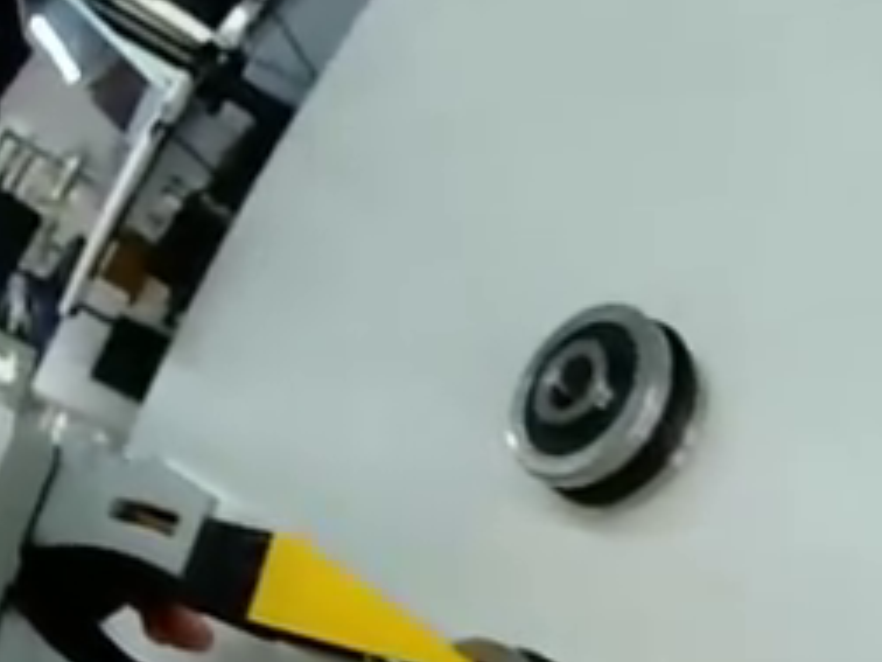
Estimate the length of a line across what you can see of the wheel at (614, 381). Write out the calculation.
Physical size: about 4.1 cm
Edge pixels: (553, 492), (650, 318)
Apparent size = sqrt((650 - 553)^2 + (492 - 318)^2) = 199 px
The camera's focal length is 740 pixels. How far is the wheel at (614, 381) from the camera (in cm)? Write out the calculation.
Depth = focal length * physical size / apparent size = 740 * 4.1 / 199 = 15.2 cm
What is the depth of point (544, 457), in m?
0.152
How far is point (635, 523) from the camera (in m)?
0.150
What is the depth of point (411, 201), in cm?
32.8
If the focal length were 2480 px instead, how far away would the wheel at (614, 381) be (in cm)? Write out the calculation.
Depth = focal length * physical size / apparent size = 2480 * 4.1 / 199 = 51.1 cm
